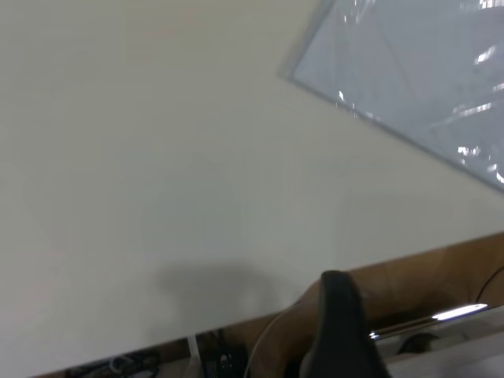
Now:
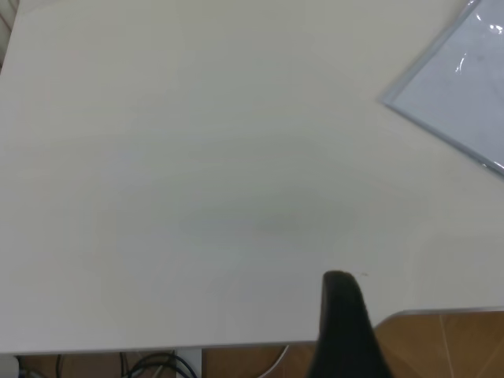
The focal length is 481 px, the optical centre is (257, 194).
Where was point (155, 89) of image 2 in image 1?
[46, 97]
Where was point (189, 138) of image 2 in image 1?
[97, 148]
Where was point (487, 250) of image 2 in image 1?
[386, 210]
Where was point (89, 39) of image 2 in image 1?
out of view
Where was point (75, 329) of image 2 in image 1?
[44, 357]
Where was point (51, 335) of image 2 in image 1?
[24, 366]
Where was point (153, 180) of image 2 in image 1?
[73, 202]
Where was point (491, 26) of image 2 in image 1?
out of view
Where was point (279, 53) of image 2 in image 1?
[169, 32]
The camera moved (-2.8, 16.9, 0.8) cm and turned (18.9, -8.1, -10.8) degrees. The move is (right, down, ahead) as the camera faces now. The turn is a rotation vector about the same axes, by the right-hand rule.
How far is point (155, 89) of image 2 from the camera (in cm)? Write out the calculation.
In image 1: (46, 97)
Lens distortion: small
Without the rotation = (46, 97) rotated by (-18.9, 8.1, 10.8) degrees = (132, 228)
Disparity in y = 228 - 89 = 139 px
Pixels from centre = 228 - 194 = 34 px
Depth = (focal length * move down - pixels from centre * move ahead) / disparity = (481 * 16.9 - 34 * 0.8) / 139 = (8128.9 - 27.2) / 139 = 8101.7 / 139 = 58.3 cm
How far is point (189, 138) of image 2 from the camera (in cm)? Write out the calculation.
In image 1: (97, 148)
Lens distortion: small
Without the rotation = (97, 148) rotated by (-18.9, 8.1, 10.8) degrees = (164, 284)
Disparity in y = 284 - 138 = 146 px
Pixels from centre = 284 - 194 = 90 px
Depth = (focal length * move down - pixels from centre * move ahead) / disparity = (481 * 16.9 - 90 * 0.8) / 146 = (8128.9 - 72) / 146 = 8056.9 / 146 = 55.2 cm
